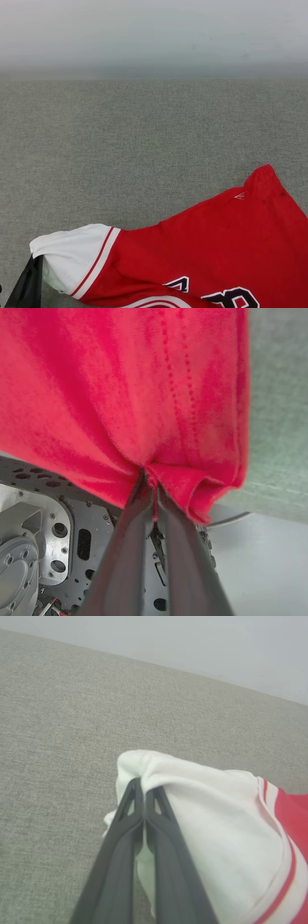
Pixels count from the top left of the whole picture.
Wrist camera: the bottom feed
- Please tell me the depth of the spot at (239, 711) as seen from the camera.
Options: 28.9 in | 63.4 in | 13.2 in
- 13.2 in
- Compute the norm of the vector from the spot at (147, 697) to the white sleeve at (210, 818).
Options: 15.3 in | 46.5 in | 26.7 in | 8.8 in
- 8.8 in
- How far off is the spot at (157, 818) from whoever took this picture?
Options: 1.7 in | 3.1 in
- 3.1 in
